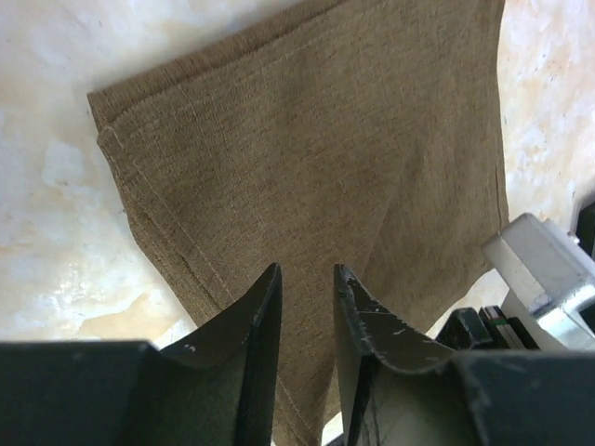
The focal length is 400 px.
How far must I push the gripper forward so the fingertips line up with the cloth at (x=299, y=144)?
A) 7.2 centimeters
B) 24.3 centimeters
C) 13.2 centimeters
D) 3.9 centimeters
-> A) 7.2 centimeters
